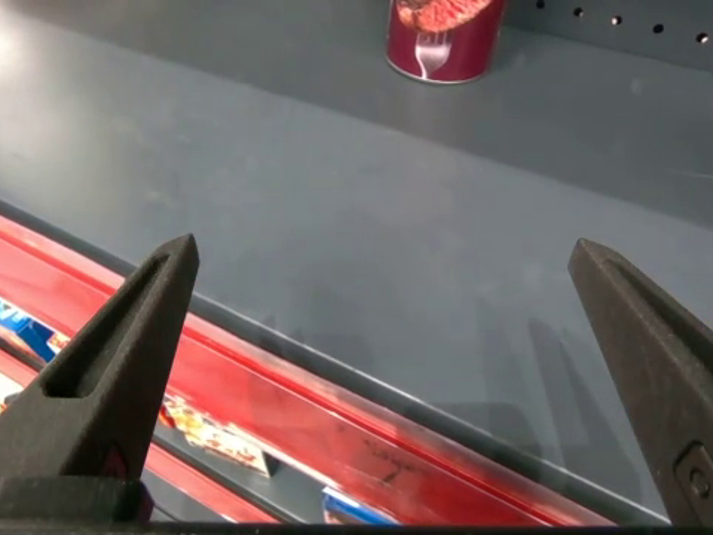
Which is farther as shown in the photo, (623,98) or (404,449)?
(623,98)

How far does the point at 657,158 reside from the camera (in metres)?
0.255

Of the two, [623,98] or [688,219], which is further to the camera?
[623,98]

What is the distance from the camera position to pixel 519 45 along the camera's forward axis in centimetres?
32.4

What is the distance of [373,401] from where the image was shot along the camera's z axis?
170 mm

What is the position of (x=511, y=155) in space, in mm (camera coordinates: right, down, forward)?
(81, -58, 253)

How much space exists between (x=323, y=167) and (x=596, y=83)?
0.185 m

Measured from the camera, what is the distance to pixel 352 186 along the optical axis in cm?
23.5

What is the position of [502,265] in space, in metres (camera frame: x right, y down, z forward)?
(0.063, -0.001, 0.209)

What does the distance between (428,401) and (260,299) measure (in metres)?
0.075

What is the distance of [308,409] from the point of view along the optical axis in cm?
17.6

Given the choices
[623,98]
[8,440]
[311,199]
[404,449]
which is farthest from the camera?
[623,98]

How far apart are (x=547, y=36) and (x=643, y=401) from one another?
31.3 centimetres

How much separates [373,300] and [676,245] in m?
0.142

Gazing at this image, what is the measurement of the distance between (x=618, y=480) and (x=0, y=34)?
414mm

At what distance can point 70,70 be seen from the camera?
287 millimetres

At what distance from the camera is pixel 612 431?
0.167 metres

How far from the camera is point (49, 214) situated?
215 millimetres

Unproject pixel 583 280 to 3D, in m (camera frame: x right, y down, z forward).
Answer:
(0.056, 0.003, 0.120)

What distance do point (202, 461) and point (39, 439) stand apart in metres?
0.518

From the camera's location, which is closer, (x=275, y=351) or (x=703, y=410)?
(x=703, y=410)

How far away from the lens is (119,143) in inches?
9.74

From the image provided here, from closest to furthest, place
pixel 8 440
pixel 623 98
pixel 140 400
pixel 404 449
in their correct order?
pixel 8 440 < pixel 140 400 < pixel 404 449 < pixel 623 98
